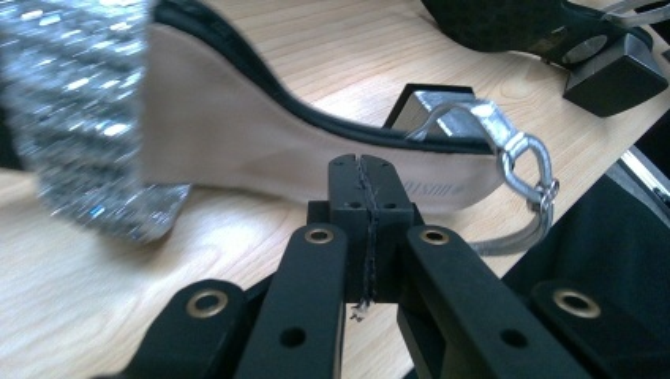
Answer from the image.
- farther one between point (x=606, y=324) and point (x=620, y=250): point (x=620, y=250)
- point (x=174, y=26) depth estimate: 4.0 inches
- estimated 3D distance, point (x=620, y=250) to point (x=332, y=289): 12.2 inches
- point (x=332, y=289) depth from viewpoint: 2.4 inches
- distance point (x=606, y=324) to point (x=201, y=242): 6.0 inches
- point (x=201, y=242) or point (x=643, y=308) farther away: point (x=643, y=308)
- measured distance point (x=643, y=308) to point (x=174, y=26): 13.2 inches
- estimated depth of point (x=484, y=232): 8.7 inches
